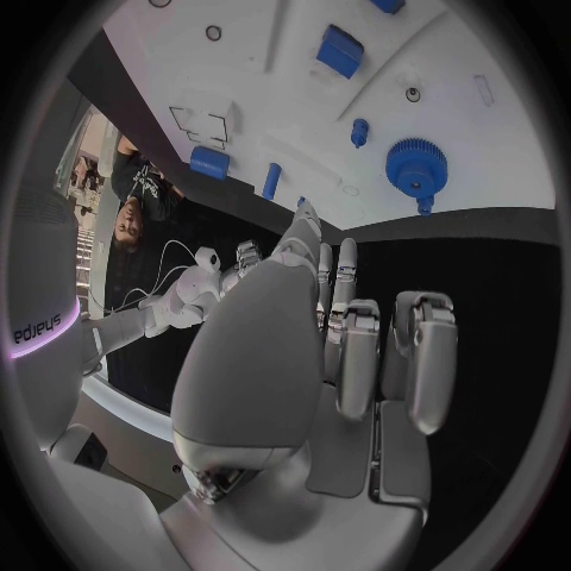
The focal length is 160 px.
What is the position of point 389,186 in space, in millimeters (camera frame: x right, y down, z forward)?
(131, -101, 164)

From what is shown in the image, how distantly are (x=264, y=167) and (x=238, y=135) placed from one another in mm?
51

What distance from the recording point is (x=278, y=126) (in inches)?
5.55

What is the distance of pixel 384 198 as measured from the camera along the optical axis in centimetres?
19.0

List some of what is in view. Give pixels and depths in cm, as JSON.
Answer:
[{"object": "gear", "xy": [413, 165], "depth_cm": 10.2}]

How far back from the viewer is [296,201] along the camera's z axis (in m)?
0.271

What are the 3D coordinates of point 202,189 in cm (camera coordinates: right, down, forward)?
(-25.3, -23.2, 41.8)

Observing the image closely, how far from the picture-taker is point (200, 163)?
0.662 feet

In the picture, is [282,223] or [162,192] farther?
[162,192]

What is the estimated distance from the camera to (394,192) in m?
0.169

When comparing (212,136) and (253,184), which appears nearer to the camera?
(212,136)

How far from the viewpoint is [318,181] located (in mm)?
197

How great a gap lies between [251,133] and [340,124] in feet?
0.351

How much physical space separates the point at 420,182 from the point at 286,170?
0.529 ft

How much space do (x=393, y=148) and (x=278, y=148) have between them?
0.407ft

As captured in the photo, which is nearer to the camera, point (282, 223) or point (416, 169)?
point (416, 169)

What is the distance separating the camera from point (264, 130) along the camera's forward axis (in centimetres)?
15.1

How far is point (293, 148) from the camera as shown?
166 millimetres
